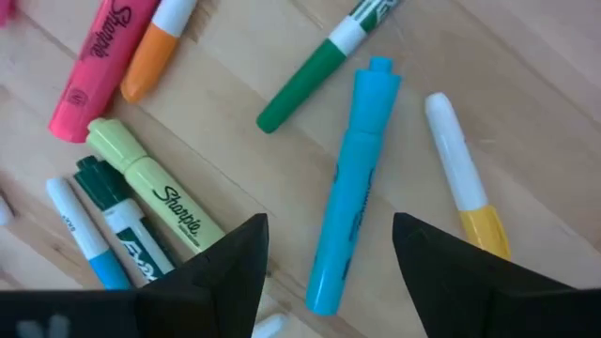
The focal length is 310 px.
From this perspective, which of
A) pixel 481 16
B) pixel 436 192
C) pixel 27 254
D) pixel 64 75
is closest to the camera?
pixel 481 16

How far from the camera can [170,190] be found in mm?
152

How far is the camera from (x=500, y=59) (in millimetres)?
118

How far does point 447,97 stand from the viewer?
0.126 metres

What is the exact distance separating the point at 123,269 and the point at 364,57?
186 millimetres

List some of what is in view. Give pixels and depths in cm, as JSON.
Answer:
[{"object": "pale yellow highlighter", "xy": [154, 183], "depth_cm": 15.0}, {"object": "light blue marker", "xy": [352, 188], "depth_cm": 13.0}, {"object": "green marker", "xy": [319, 76], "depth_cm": 12.8}]

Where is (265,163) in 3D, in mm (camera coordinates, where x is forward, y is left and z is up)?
(151, 18, 4)

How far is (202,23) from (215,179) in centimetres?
7.5

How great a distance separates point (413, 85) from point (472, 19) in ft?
0.104

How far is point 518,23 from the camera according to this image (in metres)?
0.114

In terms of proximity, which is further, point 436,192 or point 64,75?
point 64,75

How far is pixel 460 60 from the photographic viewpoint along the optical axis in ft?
0.398

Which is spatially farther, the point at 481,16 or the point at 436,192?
the point at 436,192

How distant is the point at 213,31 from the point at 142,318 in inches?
5.09

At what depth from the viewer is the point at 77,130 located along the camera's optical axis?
0.149 meters

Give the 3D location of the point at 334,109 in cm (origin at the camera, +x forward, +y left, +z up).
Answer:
(13.7, -1.5, 2.8)

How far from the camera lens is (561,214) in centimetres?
13.0

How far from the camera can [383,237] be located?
150 millimetres
